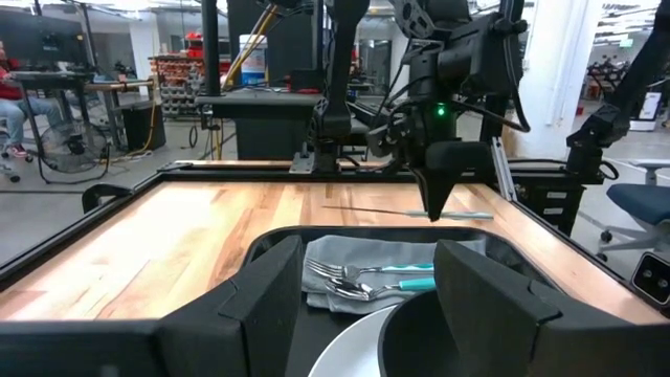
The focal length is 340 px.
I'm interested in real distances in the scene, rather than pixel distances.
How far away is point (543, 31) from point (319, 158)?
369.9 centimetres

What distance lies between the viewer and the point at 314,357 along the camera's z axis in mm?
322

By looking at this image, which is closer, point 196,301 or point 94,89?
point 196,301

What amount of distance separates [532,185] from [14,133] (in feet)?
15.248

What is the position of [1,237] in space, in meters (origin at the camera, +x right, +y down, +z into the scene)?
(-2.255, 0.303, 2.251)

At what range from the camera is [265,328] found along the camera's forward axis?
0.229 ft

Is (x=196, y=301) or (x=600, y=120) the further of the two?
(x=600, y=120)

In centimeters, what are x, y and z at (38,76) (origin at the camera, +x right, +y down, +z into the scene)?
(-299.1, -114.8, 334.6)

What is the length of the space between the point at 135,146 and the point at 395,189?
4.105 meters

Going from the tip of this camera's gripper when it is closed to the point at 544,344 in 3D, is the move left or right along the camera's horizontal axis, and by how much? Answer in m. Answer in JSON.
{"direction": "right", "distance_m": 0.025}

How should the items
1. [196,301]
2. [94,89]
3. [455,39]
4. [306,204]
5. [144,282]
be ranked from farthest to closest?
[94,89] → [306,204] → [144,282] → [455,39] → [196,301]

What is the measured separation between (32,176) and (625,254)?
507.6cm

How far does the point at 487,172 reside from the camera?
802mm

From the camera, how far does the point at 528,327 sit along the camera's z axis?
62mm

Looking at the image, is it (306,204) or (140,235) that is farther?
(306,204)

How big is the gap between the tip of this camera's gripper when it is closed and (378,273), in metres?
0.312

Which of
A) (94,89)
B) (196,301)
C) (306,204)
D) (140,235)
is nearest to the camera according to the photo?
(196,301)

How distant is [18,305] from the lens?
382mm

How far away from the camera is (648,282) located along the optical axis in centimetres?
39.0

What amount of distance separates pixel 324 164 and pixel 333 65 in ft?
0.816

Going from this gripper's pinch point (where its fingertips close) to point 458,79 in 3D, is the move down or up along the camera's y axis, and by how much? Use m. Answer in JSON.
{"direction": "up", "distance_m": 0.139}

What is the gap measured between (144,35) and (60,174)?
8.658 feet

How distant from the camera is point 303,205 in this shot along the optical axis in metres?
0.668

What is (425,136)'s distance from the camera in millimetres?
373

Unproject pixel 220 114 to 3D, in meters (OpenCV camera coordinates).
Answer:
(-0.417, -0.274, 1.200)

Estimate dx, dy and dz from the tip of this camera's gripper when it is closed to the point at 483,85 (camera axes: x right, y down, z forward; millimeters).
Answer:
(130, -122, 215)

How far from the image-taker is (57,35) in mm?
3473
